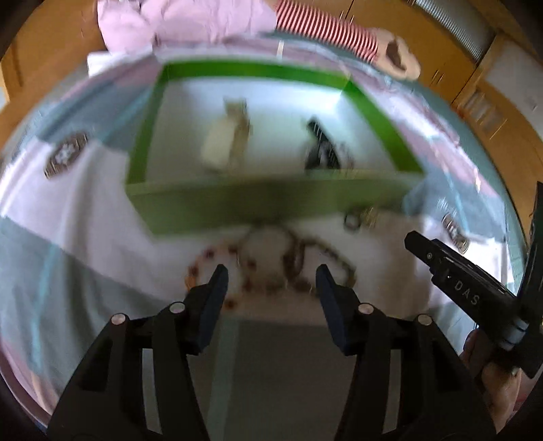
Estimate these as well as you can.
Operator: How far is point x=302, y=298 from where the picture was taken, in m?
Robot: 0.166 metres
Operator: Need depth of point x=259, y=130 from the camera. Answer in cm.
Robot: 25.0 centimetres
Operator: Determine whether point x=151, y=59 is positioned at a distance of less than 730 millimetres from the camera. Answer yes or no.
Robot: yes
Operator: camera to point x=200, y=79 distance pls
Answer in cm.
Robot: 22.2 centimetres
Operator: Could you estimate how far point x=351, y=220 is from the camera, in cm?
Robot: 21.5 centimetres
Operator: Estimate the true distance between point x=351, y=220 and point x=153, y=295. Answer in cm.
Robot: 20.4 centimetres
